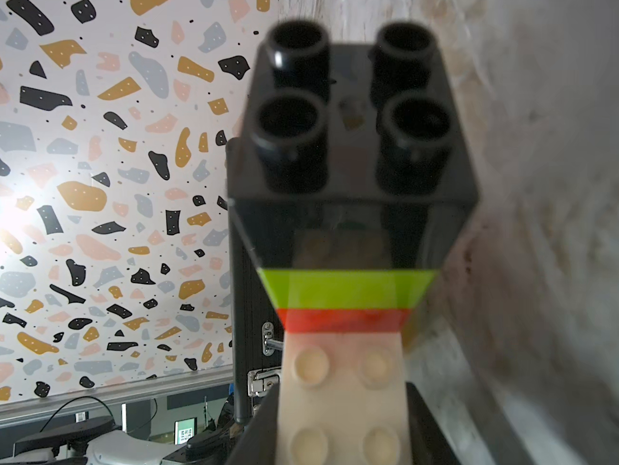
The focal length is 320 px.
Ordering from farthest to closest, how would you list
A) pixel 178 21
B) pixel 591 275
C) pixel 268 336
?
pixel 178 21 > pixel 268 336 > pixel 591 275

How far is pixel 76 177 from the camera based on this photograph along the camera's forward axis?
1.821 feet

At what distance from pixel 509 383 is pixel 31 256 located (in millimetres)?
762

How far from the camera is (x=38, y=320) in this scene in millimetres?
699

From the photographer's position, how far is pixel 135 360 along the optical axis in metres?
0.81

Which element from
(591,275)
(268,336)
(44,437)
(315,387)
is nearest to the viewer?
(591,275)

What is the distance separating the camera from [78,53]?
0.46 m

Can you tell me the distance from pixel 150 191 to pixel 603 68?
2.061 ft

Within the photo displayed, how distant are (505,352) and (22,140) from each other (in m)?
0.66

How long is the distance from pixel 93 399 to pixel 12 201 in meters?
0.48

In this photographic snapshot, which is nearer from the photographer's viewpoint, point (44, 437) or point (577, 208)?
point (577, 208)

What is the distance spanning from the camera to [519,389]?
0.235ft

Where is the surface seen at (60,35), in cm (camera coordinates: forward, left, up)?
(44.8, 32.3, 24.2)

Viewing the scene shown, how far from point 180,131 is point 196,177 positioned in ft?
0.26

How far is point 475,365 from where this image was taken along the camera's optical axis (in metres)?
0.09

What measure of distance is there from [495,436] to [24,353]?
3.039 ft

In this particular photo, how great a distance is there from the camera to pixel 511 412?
0.244ft

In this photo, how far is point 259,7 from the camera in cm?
45.5

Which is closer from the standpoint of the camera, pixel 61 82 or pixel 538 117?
pixel 538 117

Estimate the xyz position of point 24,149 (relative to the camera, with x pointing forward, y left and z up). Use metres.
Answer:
(0.521, 0.419, 0.117)

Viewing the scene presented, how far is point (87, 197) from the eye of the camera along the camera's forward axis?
577 mm

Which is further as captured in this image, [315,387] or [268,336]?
[268,336]

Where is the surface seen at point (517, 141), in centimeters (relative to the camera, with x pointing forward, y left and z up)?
(6.8, -4.8, 1.9)
